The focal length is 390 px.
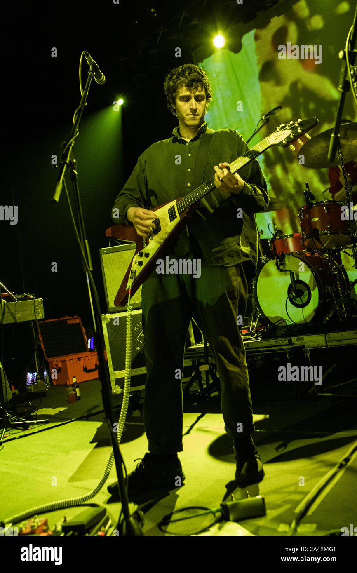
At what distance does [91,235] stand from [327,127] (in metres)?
4.21

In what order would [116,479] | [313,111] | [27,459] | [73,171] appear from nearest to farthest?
[73,171], [116,479], [27,459], [313,111]

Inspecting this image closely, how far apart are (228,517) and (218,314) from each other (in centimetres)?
82

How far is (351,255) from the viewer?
161 inches

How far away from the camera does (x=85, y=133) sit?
7035 mm

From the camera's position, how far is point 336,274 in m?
4.31

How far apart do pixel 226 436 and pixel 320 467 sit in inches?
30.5

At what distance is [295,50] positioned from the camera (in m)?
5.07

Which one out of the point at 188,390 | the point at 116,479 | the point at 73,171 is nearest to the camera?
the point at 73,171

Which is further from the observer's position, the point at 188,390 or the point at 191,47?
the point at 191,47

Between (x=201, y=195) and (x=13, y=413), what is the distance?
3.32m

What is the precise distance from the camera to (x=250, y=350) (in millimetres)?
3568

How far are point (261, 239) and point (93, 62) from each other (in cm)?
341

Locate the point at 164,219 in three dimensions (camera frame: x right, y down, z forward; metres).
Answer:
(-0.07, -0.34, 1.99)

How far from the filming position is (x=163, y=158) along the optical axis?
7.07 feet

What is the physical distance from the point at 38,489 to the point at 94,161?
20.0 feet

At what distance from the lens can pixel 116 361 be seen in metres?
3.74

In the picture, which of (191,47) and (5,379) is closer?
(5,379)

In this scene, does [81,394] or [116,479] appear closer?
[116,479]

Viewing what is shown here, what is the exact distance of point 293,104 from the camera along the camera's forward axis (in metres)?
5.09

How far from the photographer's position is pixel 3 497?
1.94 metres

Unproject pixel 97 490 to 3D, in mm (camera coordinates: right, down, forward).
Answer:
(-348, 882, 1698)

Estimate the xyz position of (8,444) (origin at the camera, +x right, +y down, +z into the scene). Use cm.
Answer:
(-129, 120, 298)
